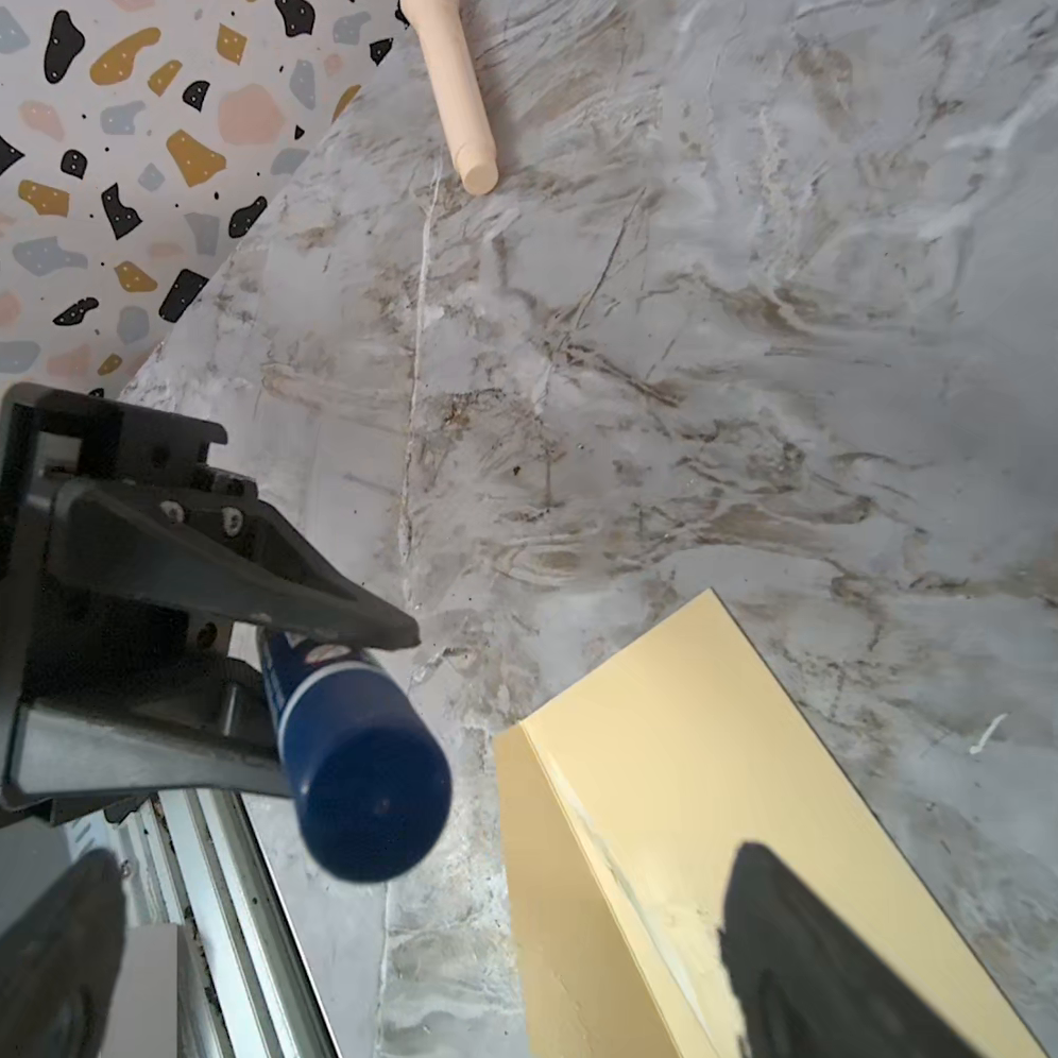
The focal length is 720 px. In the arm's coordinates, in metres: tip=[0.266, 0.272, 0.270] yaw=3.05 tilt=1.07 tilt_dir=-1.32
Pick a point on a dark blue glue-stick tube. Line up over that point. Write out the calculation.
Dark blue glue-stick tube: pixel (367, 767)
Going straight down, the gripper lands at: (752, 891)
Error right in the picture ≈ -0.011 m
Error up in the picture ≈ 0.015 m
Picture right, in the arm's axes = (cos(yaw), sin(yaw)) = (cos(3.05), sin(3.05)) = (-0.996, 0.091)
Picture up, in the arm's axes = (-sin(yaw), cos(yaw)) = (-0.091, -0.996)
Move = error right × picture right + error up × picture up = -0.011 × (-0.996, 0.091) + 0.015 × (-0.091, -0.996) = (0.010, -0.016) m
Target = tip + move = (0.266, 0.272) + (0.010, -0.016) = (0.276, 0.256) m
Distance to move = √(0.010² + (-0.016)²) = 0.019 m
Lined up before moving (within 0.02 m)? 0.019 < 0.02, so yes
